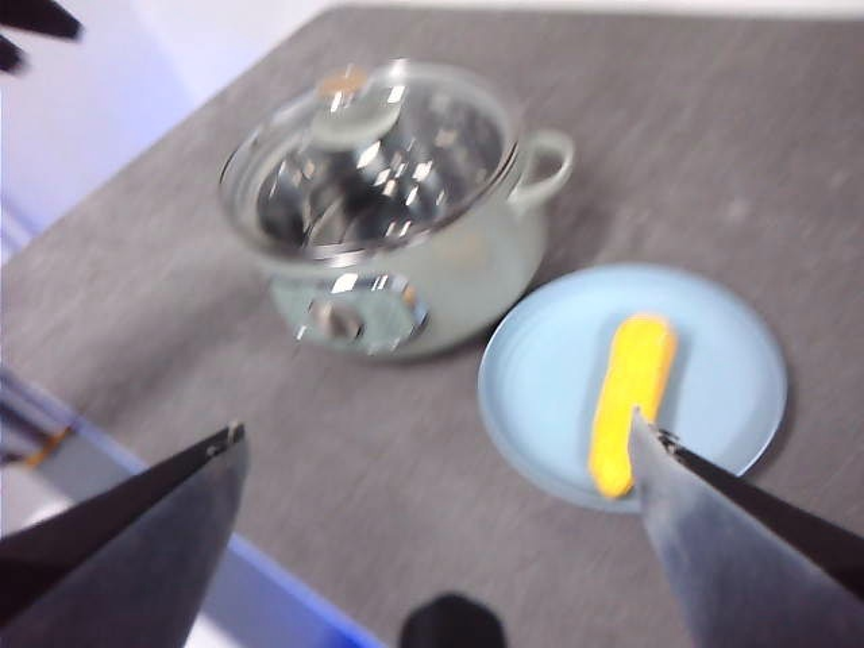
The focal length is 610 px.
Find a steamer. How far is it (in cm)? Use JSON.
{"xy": [404, 204], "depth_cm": 56.0}
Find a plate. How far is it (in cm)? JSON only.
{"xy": [540, 392], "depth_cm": 45.0}
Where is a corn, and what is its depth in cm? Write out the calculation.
Location: (632, 397)
Edge pixels: (598, 397), (656, 413)
Apparent size = sqrt((656 - 598)^2 + (413 - 397)^2) = 60 px
Actual size: about 3.8 cm
Distance = focal length * actual size / apparent size = 610 * 3.8 / 60 = 38.6 cm
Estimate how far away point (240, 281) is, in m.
0.624
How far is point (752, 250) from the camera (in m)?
0.484
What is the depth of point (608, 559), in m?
0.371
